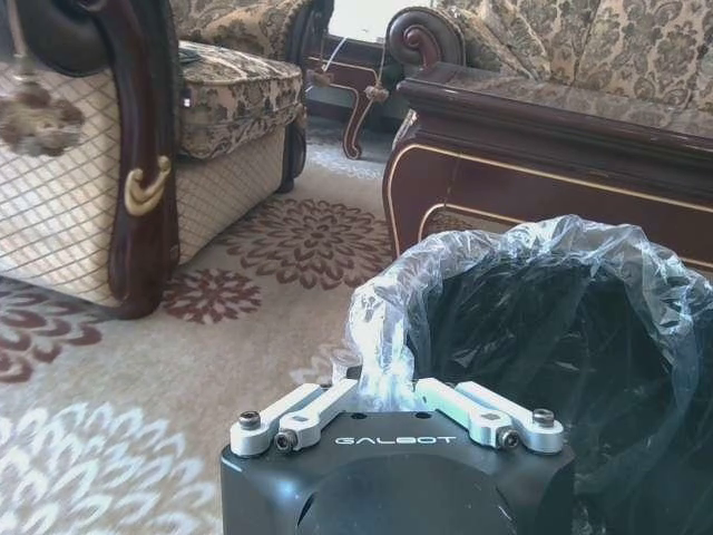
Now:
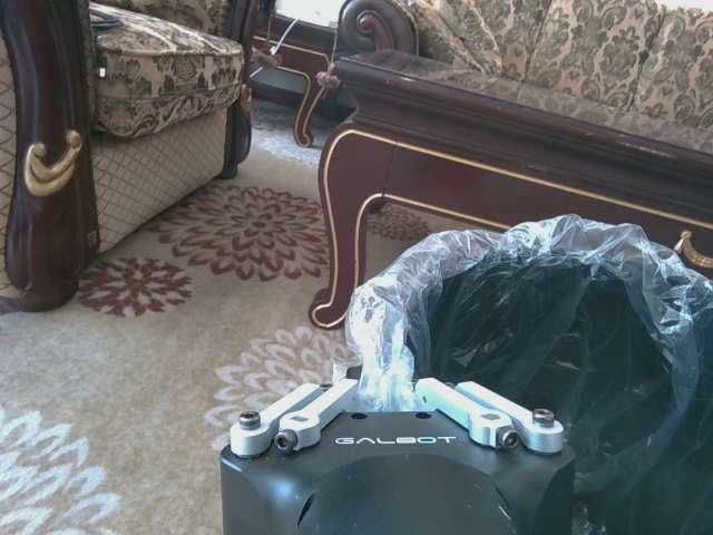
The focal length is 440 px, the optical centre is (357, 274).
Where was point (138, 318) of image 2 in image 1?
[216, 325]
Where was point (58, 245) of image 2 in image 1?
[149, 259]
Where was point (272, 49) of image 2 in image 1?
[323, 67]
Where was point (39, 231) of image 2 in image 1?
[135, 246]
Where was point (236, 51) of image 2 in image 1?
[296, 74]
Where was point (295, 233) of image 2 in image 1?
[352, 243]
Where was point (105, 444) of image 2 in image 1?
[199, 438]
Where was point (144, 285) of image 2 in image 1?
[218, 295]
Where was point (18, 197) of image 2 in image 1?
[119, 218]
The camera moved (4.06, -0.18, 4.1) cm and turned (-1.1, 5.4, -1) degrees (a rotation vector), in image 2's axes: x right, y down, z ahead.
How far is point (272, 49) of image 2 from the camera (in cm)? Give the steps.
In image 1: (323, 67)
Lens distortion: small
With the camera's turn undone = (323, 67) rotated by (1.1, -5.4, 1) degrees = (284, 53)
Disparity in x = 284 − 272 = 12 px
Pixels from centre = 284 − 357 = -73 px
Depth = (focal length × move right − pixels from centre × move ahead) ÷ disparity = (440 × 4.06 − (-73) × 4.1) ÷ 12 = (1786.4 − (-299.3)) ÷ 12 = 2085.7 ÷ 12 = 173.8 cm
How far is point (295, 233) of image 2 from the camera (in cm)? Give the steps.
In image 1: (352, 243)
Lens distortion: small
With the camera's turn undone = (352, 243) rotated by (1.1, -5.4, 1) degrees = (311, 234)
Disparity in x = 311 − 295 = 16 px
Pixels from centre = 311 − 357 = -46 px
Depth = (focal length × move right − pixels from centre × move ahead) ÷ disparity = (440 × 4.06 − (-46) × 4.1) ÷ 16 = (1786.4 − (-188.6)) ÷ 16 = 1975 ÷ 16 = 123.4 cm
